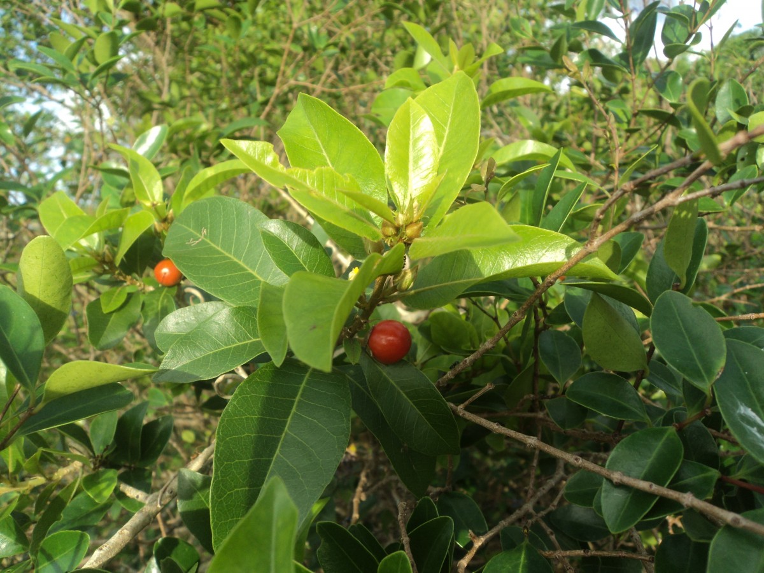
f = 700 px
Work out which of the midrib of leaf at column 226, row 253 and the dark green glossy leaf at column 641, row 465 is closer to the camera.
The dark green glossy leaf
